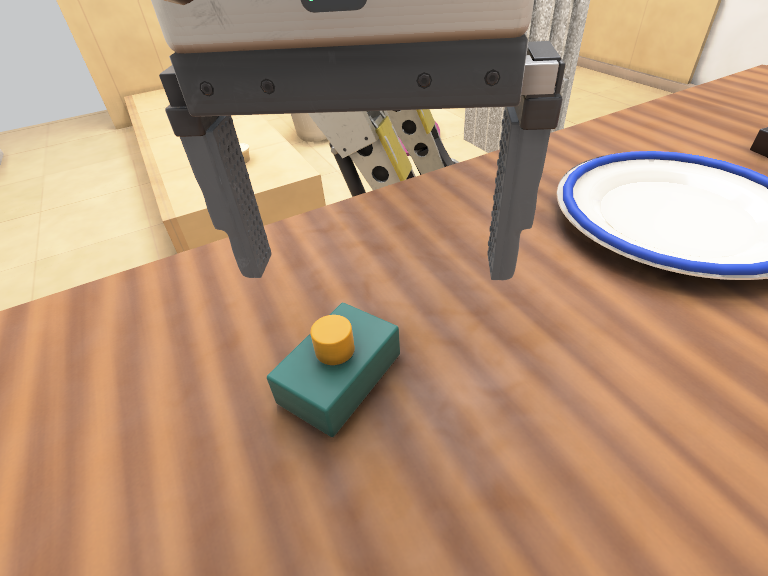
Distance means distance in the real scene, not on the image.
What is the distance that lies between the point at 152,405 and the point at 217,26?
0.844 ft

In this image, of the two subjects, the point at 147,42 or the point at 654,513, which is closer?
the point at 654,513

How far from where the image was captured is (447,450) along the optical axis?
0.876 ft

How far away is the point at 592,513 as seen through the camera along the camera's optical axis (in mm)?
236

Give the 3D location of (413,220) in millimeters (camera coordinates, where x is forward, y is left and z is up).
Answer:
(457, -30, 69)

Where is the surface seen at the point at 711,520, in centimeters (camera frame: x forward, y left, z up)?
(23.0, -16.9, -12.0)

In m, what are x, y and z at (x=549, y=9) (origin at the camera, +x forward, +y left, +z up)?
(1.394, -0.518, 0.871)

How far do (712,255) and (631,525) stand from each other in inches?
10.23

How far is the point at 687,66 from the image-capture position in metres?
2.659

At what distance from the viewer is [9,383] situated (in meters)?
0.327

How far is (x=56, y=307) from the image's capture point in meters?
0.388

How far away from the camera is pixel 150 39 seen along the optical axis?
106.04 inches

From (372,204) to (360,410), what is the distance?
0.848 ft

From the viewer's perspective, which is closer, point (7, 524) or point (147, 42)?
point (7, 524)

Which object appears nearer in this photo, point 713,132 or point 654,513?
point 654,513

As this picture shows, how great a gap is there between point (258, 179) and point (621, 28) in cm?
265.7

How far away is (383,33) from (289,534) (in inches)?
9.32

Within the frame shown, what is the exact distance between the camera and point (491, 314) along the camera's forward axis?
0.350 metres

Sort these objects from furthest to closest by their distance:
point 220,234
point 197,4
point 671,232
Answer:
point 220,234
point 671,232
point 197,4

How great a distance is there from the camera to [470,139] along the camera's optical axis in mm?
1963

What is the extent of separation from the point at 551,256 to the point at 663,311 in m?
0.098

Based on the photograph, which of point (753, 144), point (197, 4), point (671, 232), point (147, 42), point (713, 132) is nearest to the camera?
point (197, 4)

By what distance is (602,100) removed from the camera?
274.1cm
